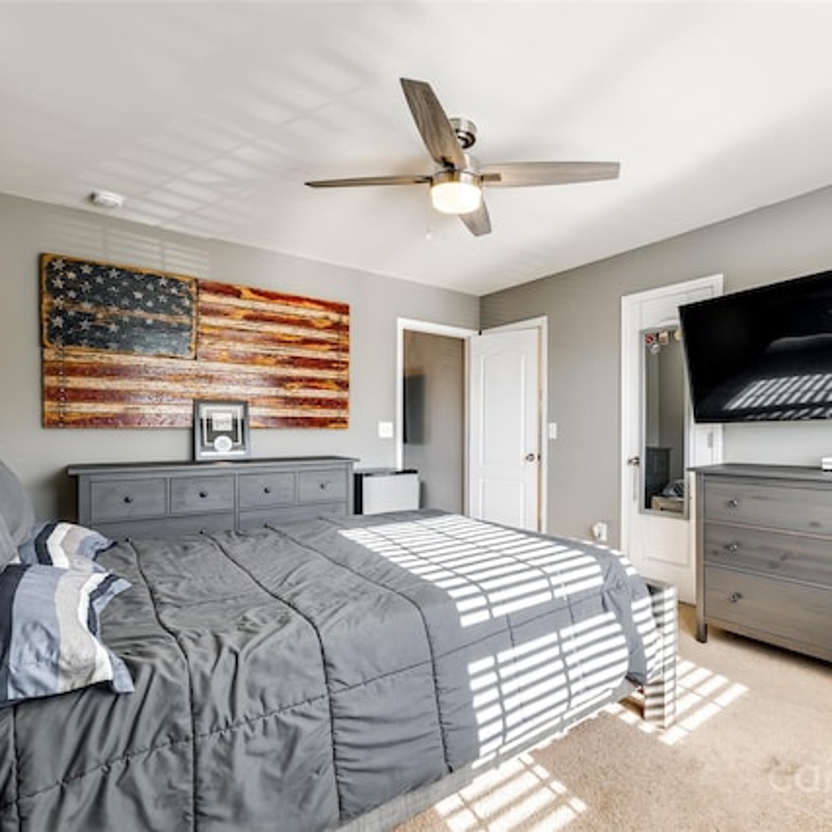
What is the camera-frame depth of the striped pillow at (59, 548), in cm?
175.0
